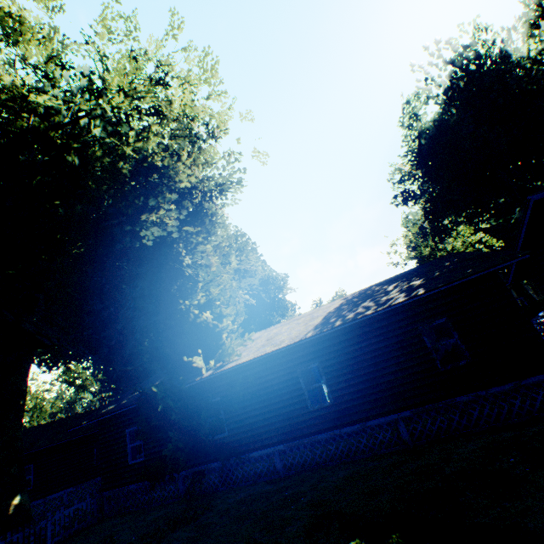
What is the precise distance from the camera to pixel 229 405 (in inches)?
477

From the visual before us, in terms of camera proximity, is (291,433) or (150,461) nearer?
(291,433)

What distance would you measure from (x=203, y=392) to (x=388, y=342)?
8640 millimetres

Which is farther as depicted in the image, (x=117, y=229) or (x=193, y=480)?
(x=193, y=480)

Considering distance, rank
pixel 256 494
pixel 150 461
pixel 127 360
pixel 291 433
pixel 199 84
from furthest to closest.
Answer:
pixel 199 84
pixel 127 360
pixel 150 461
pixel 291 433
pixel 256 494

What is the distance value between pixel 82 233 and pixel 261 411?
10221 mm

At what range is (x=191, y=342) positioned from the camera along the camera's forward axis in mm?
13398

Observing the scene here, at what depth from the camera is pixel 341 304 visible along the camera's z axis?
46.0 ft

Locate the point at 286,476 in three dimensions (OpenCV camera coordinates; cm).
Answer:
(55, 797, 1060)

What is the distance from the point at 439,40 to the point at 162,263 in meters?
27.4

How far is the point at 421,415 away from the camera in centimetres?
942

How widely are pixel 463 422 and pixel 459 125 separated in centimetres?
2627

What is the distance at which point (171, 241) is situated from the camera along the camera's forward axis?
42.8 ft

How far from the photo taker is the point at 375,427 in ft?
32.4

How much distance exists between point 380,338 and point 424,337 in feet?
4.92

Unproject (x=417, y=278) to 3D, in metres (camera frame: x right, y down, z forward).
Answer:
(6.33, 0.28, 11.81)

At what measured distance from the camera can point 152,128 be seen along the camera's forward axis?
8.48 metres

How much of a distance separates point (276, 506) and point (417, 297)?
788 centimetres

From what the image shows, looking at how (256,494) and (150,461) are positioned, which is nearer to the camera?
(256,494)

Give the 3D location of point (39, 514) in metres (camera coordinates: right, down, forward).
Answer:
(-17.88, 18.67, 20.92)

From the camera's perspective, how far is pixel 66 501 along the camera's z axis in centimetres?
2061

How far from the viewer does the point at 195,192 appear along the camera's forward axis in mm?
17016

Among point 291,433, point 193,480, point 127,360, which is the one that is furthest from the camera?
point 127,360
